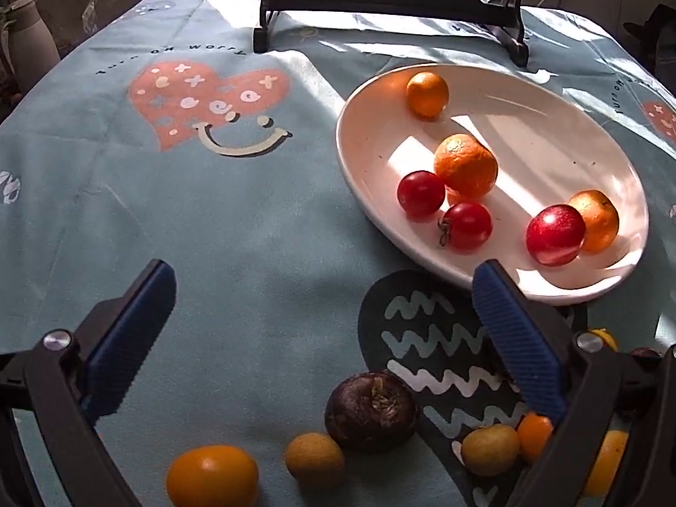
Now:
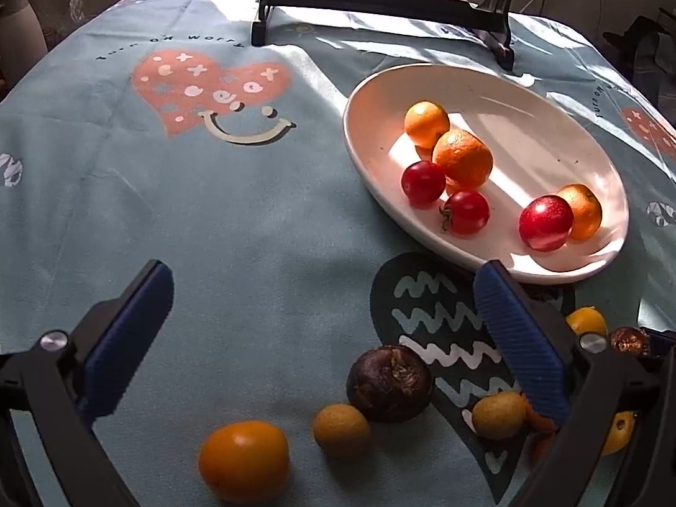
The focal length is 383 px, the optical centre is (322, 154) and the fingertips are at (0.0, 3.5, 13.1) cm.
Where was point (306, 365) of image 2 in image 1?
[285, 390]
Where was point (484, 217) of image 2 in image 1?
[487, 230]
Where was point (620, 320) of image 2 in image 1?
[636, 339]
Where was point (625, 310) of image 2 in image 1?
[642, 329]
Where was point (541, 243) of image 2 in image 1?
[550, 257]
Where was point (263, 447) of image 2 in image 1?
[230, 473]
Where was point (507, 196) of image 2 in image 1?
[515, 204]
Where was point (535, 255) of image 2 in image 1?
[543, 270]
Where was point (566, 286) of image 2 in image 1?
[578, 306]
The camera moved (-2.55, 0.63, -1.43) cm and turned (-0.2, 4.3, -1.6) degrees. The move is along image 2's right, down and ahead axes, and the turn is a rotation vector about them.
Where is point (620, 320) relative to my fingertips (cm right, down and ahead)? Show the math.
Match in image 1: (636, 339)
Lens distortion: too large to triangulate
Depth by eye ≈ 19.5 cm
Right of the camera ≈ 21.7 cm
Down from the camera ≈ 12.1 cm
From the fingertips = (right, down, depth) - fingertips = (21.7, 12.1, 19.5) - (0.0, 3.5, 13.1) = (21.7, 8.6, 6.4) cm
Between the fingers? no
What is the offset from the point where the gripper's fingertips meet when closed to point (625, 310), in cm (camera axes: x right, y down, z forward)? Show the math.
Match in image 1: (642, 329)
Lens distortion: too large to triangulate
Depth by eye ≈ 20.0 cm
Right of the camera ≈ 22.7 cm
Down from the camera ≈ 11.7 cm
From the fingertips = (right, down, depth) - fingertips = (22.7, 11.7, 20.0) - (0.0, 3.5, 13.1) = (22.7, 8.2, 6.9) cm
Between the fingers? no
